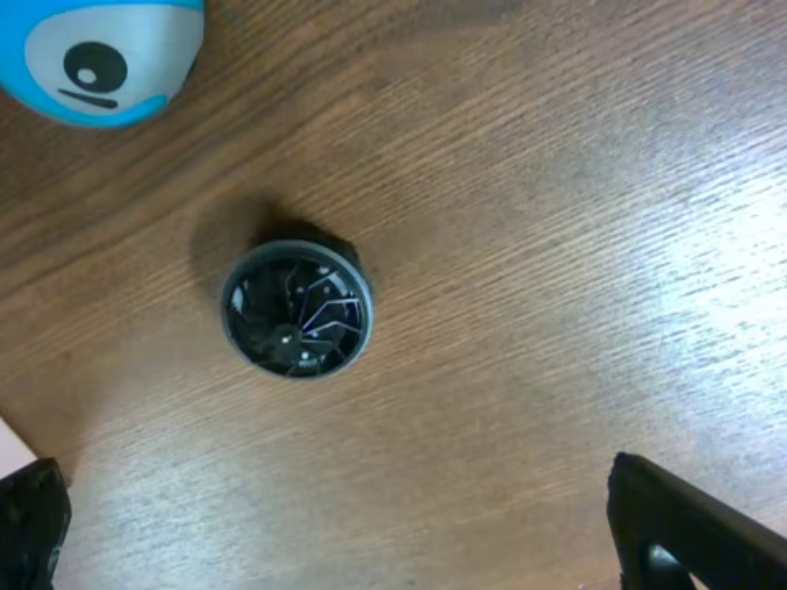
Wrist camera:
The black round disc toy at column 297, row 294 less wide than 3 centimetres? Reply YES or NO.
Answer: NO
Check which of the blue toy at column 89, row 58 and the black round disc toy at column 297, row 294 is farther from the camera.
Answer: the black round disc toy
